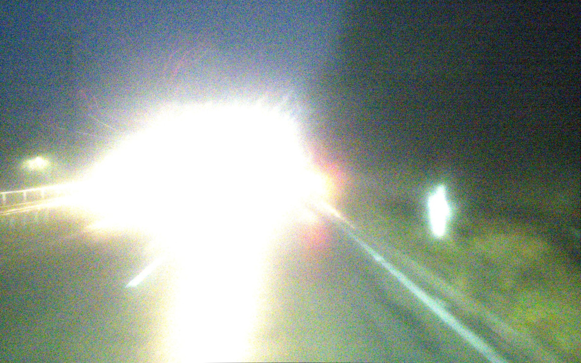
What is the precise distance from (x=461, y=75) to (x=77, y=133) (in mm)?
16051

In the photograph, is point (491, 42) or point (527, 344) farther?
point (491, 42)

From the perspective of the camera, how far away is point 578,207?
77.7 ft

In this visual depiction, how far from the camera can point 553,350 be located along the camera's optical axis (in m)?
8.06

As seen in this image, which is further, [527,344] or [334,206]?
[334,206]

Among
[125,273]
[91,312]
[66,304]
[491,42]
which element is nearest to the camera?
[91,312]

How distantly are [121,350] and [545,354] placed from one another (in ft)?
11.0

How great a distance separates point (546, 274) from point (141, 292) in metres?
4.70

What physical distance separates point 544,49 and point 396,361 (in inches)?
853

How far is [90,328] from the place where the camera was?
9.30 m

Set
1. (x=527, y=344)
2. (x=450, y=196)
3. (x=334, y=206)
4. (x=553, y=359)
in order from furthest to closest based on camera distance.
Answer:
(x=334, y=206)
(x=450, y=196)
(x=527, y=344)
(x=553, y=359)

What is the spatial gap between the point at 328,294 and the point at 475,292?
6.06 feet

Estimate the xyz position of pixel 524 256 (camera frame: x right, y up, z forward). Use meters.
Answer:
(2.87, -0.94, 12.60)

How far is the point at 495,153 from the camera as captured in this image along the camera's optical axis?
1450 inches

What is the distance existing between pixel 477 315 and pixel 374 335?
164 centimetres

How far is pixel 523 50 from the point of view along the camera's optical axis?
2852 cm

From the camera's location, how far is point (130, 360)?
25.9 ft

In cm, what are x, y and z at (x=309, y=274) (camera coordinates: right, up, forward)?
(28, -130, 1407)

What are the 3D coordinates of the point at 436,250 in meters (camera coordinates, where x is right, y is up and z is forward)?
(2.29, -1.12, 16.05)

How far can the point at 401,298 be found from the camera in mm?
11733

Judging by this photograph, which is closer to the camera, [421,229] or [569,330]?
[569,330]

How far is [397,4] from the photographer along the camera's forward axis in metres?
30.0

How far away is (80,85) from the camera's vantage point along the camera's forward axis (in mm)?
42582
